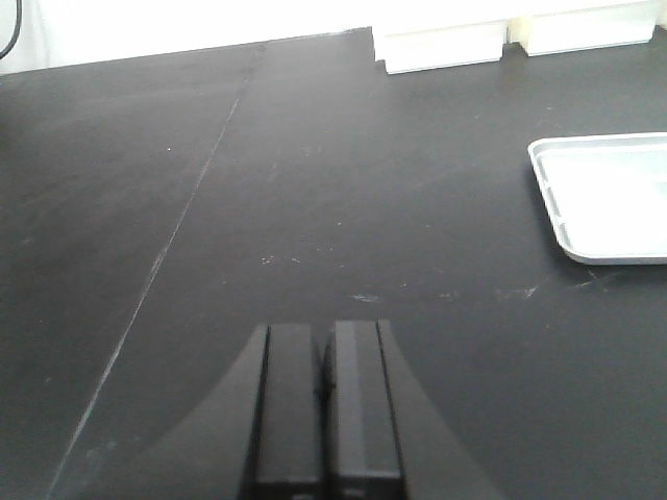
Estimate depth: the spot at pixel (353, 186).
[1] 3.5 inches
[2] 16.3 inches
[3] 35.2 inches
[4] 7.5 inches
2
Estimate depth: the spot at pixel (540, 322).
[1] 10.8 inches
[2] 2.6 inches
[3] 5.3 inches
1
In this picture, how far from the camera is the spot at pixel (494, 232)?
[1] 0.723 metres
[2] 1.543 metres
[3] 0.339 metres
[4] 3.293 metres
3
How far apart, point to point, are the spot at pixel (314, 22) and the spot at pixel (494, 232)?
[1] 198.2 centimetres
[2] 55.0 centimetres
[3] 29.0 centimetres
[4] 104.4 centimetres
2
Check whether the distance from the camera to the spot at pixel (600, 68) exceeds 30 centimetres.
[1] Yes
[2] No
1
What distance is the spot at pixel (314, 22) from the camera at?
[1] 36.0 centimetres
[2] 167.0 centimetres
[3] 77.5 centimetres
3
